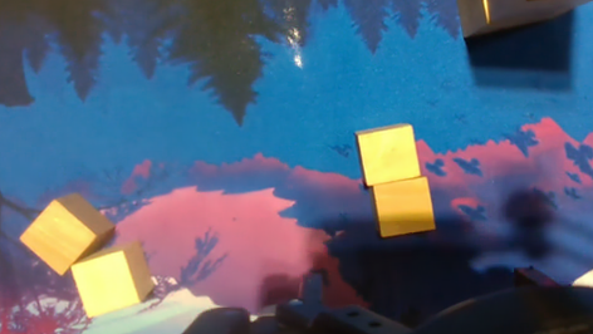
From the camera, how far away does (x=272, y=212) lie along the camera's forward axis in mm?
338

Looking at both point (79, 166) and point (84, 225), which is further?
point (79, 166)

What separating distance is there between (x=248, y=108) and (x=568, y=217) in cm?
20.2

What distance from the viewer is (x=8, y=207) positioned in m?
0.341

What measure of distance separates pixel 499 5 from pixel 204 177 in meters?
0.187

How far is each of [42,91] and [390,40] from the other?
20.4cm

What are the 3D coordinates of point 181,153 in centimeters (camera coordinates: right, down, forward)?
(-6.7, -0.8, 33.7)

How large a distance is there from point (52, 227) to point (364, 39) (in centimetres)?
20.2

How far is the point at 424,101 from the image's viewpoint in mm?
332

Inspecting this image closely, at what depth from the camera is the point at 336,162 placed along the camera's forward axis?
1.100 feet

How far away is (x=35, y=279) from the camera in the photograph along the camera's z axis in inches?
13.53

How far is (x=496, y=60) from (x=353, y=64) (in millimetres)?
85

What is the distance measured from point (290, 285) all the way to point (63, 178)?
147mm

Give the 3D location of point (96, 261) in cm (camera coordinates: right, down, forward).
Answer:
(-10.7, 5.1, 31.2)

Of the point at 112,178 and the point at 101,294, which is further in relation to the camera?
the point at 112,178

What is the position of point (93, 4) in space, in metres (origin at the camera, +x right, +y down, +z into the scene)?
(-0.116, -0.094, 0.330)

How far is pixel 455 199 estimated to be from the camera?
336 millimetres

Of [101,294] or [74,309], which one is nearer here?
[101,294]

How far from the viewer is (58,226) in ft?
1.021

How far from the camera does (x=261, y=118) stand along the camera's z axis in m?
0.334

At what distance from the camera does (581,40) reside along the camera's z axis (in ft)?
1.075
